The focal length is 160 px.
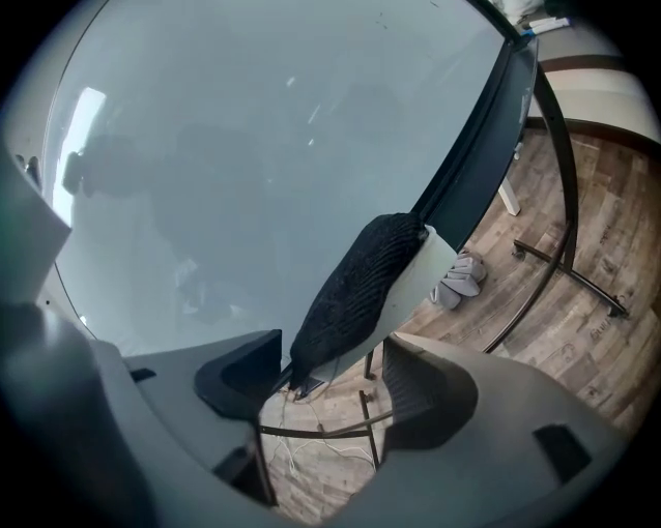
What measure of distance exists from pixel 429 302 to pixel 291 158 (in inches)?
41.98

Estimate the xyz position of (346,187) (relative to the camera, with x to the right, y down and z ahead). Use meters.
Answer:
(0.010, -0.047, 0.090)

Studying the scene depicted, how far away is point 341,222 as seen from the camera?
101 mm

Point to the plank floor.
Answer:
(579, 342)

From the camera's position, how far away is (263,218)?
0.098 m

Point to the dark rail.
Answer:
(472, 166)

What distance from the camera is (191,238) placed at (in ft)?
0.310

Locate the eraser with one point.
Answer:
(362, 288)

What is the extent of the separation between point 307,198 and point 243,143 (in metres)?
0.054

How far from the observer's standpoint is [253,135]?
0.232 feet

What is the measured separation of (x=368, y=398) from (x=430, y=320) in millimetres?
683

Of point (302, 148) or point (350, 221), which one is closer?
point (302, 148)

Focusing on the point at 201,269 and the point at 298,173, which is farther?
the point at 201,269

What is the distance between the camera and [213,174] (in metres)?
0.080

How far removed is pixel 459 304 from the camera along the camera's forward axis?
0.697m

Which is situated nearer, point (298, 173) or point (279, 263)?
point (298, 173)

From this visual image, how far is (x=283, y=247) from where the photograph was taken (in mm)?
107

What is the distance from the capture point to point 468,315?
0.628 metres

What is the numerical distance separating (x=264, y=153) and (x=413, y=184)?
97 millimetres

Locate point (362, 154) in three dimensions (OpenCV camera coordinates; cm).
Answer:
(1.9, -6.5, 8.0)
